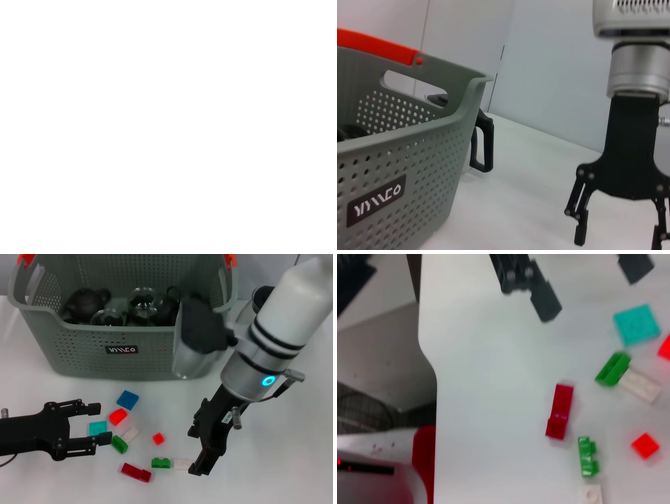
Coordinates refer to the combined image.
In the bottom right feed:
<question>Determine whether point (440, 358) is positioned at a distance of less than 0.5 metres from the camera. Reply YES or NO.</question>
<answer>YES</answer>
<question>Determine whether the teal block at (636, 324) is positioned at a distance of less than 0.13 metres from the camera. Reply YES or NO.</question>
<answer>NO</answer>
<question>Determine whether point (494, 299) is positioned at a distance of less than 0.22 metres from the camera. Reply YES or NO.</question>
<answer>NO</answer>
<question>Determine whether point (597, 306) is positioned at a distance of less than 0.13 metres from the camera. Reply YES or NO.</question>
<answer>NO</answer>
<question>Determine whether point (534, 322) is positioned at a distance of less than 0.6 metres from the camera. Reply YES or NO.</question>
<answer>YES</answer>
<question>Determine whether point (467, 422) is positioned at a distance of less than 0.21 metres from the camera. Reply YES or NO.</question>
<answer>NO</answer>
